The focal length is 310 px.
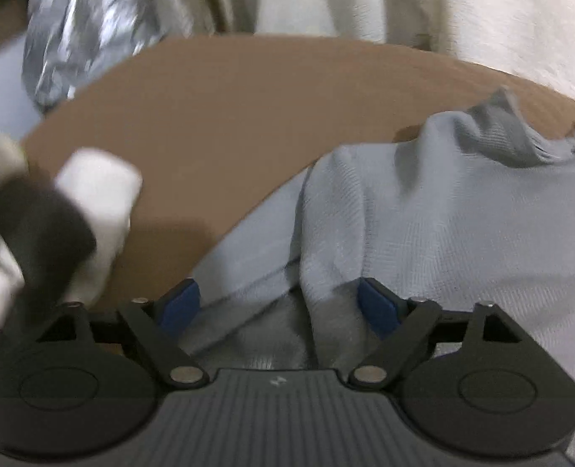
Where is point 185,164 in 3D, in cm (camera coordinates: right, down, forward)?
(-7.9, -5.4, 23.0)

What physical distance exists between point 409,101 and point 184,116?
0.698 ft

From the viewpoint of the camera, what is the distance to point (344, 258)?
0.510 feet

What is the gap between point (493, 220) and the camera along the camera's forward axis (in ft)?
0.55

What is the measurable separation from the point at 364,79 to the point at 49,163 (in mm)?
356

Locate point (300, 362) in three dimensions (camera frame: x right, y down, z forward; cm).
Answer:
(0.6, 5.9, 13.3)

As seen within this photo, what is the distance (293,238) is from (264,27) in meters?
0.61

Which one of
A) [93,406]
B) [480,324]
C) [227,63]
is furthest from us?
[227,63]

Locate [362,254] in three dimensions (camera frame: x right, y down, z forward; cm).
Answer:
(3.8, 1.1, 15.8)

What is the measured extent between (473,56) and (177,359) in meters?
0.56

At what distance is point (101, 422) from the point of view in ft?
0.14

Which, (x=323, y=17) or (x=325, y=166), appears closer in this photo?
(x=325, y=166)

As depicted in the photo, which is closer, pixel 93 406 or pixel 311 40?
pixel 93 406

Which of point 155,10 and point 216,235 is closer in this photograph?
point 216,235

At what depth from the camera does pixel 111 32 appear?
0.59 meters

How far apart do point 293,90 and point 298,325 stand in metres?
0.23

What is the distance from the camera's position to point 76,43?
525mm

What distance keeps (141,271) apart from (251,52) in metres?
0.32

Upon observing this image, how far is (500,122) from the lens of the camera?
0.20m

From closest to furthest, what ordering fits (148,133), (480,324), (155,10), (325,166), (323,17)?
(480,324), (325,166), (148,133), (323,17), (155,10)

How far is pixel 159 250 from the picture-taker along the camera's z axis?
18.3 centimetres

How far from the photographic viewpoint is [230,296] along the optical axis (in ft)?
0.51

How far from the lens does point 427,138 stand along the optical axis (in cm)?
21.1
